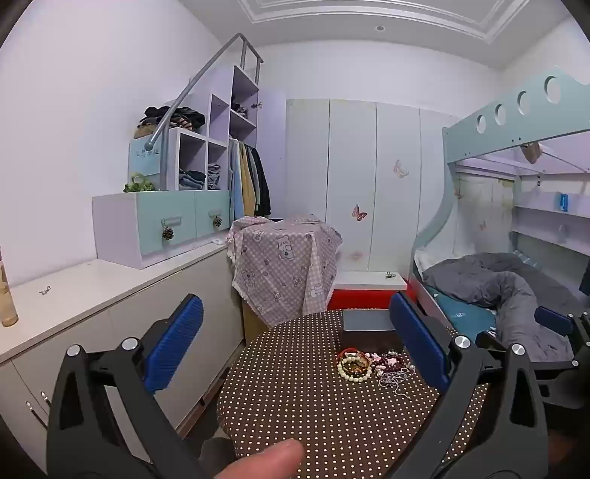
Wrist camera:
the round table at (295,411) to point (273,325) straight line = 1.0 meters
point (210,127) depth beyond point (173,281) = 0.5 meters
point (208,194) distance from lens = 1.2 meters
distance between point (290,239) and point (208,194) = 0.5 meters
distance camera to the round table at (295,411) = 0.3 meters
